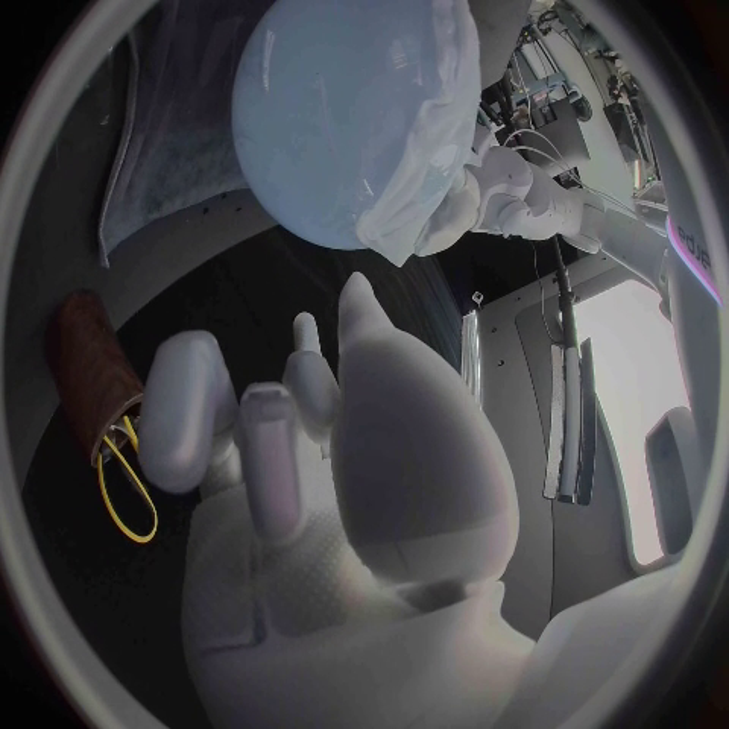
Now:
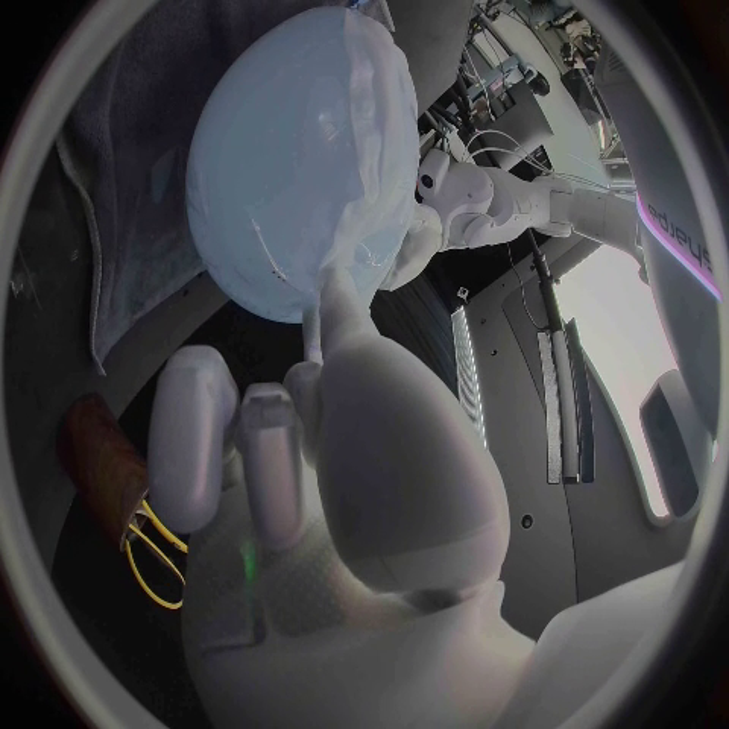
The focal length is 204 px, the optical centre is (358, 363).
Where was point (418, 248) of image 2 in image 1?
[453, 216]
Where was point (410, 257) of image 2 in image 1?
[444, 225]
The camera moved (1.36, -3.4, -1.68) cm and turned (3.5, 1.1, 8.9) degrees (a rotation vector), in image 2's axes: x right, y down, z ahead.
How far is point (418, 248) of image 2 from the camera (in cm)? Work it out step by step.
Match in image 1: (453, 216)
Lens distortion: too large to triangulate
Estimated depth ≈ 25.2 cm
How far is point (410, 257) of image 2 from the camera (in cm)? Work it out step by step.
Match in image 1: (444, 225)
Lens distortion: too large to triangulate
Estimated depth ≈ 26.0 cm
